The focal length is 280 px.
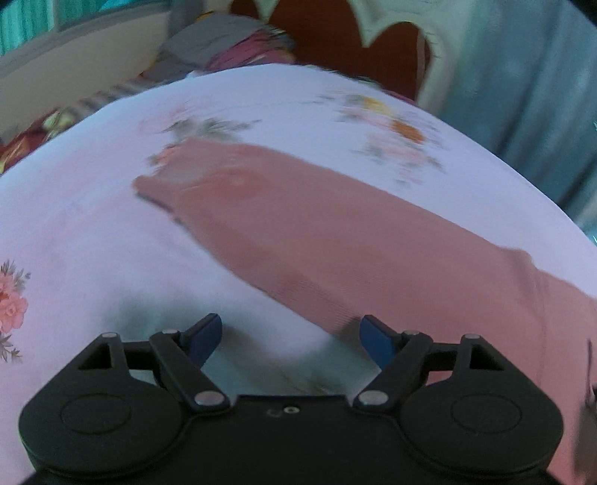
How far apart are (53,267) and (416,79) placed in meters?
1.44

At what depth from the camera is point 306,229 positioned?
0.693ft

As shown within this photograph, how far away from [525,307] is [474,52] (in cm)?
118.8

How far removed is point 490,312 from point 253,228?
0.21 metres

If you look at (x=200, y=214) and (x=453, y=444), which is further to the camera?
(x=200, y=214)

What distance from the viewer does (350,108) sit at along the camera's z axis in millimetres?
389

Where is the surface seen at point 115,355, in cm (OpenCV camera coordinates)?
(-5.7, 3.4, 7.3)

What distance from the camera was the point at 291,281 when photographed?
183 millimetres

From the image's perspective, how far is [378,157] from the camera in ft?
1.01

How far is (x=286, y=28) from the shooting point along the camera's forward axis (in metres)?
1.20

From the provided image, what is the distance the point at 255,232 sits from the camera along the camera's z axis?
201 mm

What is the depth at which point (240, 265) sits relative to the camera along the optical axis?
0.19 metres

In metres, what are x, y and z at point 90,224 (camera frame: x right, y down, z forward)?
(-0.167, -0.023, 0.187)

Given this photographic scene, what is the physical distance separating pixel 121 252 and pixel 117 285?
0.090ft

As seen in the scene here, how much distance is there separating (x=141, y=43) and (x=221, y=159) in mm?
1688

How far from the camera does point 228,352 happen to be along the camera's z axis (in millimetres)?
150

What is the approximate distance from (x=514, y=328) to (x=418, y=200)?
0.545ft

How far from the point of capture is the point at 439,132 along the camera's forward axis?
16.04 inches

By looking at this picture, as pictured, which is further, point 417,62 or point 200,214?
point 417,62

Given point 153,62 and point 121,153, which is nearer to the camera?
point 121,153

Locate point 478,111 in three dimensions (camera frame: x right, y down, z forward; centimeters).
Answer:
(82.7, -62.1, 90.1)

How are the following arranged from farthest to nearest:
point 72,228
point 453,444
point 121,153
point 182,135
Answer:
point 182,135 → point 121,153 → point 72,228 → point 453,444

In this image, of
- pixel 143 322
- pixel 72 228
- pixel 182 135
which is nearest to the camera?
pixel 143 322
